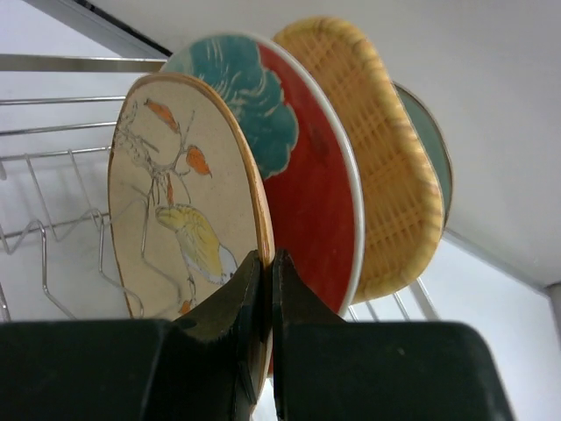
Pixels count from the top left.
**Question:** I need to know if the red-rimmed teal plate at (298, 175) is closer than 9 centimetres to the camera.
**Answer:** no

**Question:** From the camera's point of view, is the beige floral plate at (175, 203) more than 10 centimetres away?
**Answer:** yes

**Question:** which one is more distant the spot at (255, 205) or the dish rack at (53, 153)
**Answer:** the dish rack at (53, 153)

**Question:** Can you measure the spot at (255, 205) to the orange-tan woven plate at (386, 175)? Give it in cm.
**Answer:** ~10.6 centimetres

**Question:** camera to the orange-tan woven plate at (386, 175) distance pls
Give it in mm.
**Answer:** ~212 millimetres

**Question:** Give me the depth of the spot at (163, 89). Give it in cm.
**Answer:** ~19.1 centimetres

